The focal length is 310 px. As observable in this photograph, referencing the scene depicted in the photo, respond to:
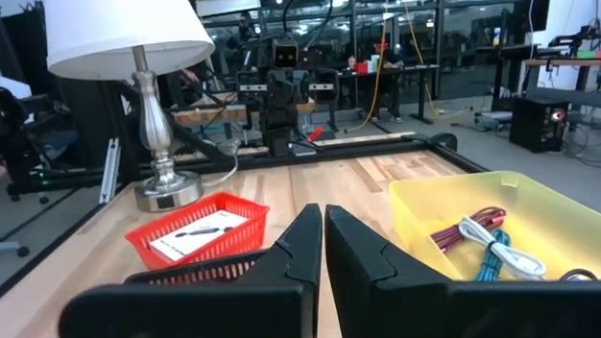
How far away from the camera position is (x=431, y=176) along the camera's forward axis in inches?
24.58

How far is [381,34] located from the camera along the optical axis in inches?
171.17

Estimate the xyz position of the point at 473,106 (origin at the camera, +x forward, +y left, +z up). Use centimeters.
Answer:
(480.7, -267.5, 97.2)

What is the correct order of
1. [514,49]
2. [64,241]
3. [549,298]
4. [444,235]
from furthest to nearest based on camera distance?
[514,49] → [64,241] → [444,235] → [549,298]

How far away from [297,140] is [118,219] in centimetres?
44.2

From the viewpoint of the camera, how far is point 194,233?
1.352 ft

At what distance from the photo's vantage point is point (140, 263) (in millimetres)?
422

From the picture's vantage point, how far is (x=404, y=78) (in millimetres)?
4777

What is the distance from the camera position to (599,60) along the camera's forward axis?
2651 mm

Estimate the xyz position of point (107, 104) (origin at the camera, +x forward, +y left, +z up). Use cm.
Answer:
(66.5, 41.8, 14.0)

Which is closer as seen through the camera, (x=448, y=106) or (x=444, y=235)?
(x=444, y=235)

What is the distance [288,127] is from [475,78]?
16.327 feet

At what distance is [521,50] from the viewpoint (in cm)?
388.2

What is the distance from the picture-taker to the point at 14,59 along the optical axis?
2.911m

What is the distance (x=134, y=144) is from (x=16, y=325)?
456mm

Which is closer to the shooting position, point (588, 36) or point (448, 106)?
point (588, 36)
